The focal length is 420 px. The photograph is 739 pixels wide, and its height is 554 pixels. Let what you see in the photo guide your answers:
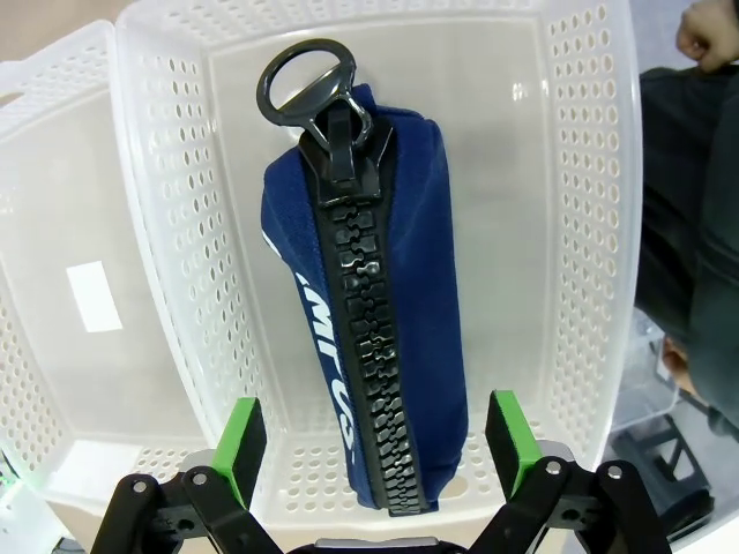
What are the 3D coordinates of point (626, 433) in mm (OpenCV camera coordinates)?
(1012, 594, 1375)

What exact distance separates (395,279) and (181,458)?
239 millimetres

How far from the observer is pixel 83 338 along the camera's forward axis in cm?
25.9

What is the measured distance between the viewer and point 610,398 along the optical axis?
0.624ft

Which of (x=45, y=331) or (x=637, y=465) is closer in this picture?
(x=45, y=331)

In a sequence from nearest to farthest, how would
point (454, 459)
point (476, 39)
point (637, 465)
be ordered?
point (476, 39) → point (454, 459) → point (637, 465)

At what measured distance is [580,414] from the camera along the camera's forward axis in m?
0.223

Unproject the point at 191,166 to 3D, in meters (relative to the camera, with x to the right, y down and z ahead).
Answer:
(-0.088, -0.057, 0.188)

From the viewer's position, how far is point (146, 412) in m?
0.282

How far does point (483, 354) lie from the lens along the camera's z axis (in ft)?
0.858

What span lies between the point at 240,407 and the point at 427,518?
0.512 feet

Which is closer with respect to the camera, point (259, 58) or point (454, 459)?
point (259, 58)

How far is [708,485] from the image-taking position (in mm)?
1056

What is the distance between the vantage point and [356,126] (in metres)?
0.138

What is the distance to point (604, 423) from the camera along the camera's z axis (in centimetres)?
19.7

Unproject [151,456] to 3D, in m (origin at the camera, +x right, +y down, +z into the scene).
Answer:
(-0.172, 0.136, 0.279)

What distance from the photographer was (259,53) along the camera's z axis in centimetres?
19.6

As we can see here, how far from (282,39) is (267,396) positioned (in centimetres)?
21.6

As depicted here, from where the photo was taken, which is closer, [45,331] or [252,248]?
[252,248]

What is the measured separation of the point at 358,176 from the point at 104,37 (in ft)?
0.427

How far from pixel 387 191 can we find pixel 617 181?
11.1cm

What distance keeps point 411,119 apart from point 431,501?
7.26 inches

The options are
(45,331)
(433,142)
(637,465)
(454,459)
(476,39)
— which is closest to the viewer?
(433,142)
